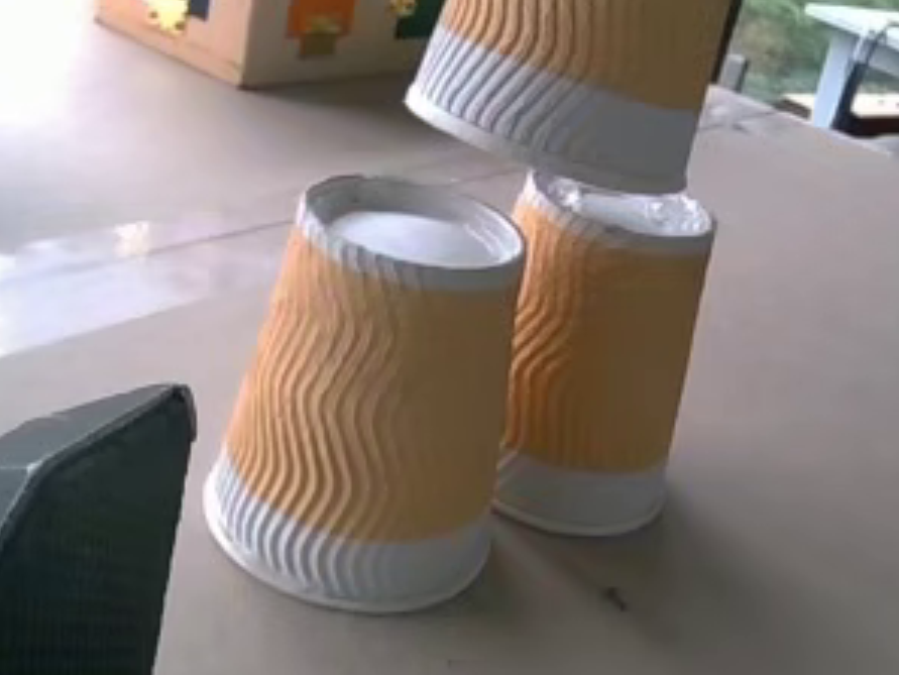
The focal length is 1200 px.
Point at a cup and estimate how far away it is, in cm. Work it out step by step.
Location: (349, 494)
Edges: (319, 599), (456, 195)
Span in the image = sqrt((456 - 319)^2 + (599 - 195)^2) = 427 px
Actual span: about 10.2 cm
Depth = focal length * actual span / span in the image = 1200 * 10.2 / 427 = 28.7 cm
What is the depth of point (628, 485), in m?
0.332
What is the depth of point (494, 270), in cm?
26.0
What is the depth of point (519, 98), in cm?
28.0
